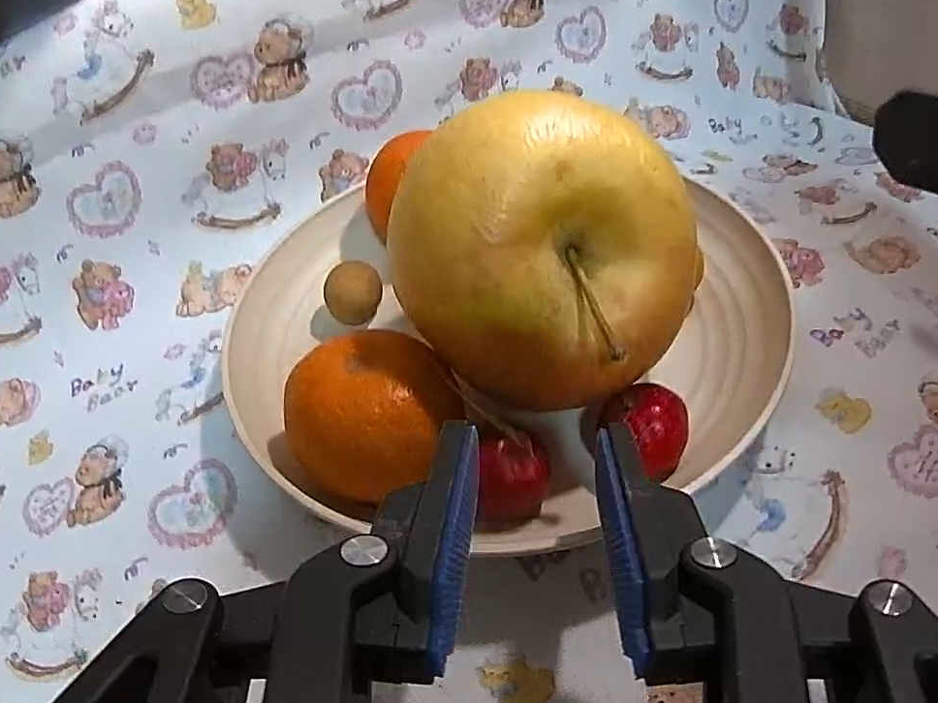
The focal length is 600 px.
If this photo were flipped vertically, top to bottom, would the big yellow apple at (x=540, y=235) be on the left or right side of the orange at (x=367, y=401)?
Right
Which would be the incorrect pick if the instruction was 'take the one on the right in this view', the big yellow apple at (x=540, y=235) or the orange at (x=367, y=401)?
The orange
